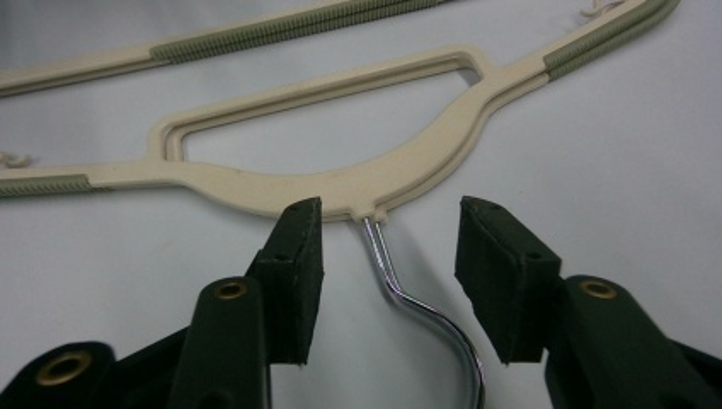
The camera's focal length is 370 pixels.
Which one is closer up, the spot at pixel (x=331, y=317) or the spot at pixel (x=94, y=48)?
Answer: the spot at pixel (x=331, y=317)
How far is the spot at pixel (x=378, y=253) from me, looking through this camera?
Answer: 134 millimetres
How far back from the lens is the spot at pixel (x=212, y=55)?
Answer: 194 millimetres
distance camera the spot at pixel (x=469, y=224)
Answer: 92 millimetres
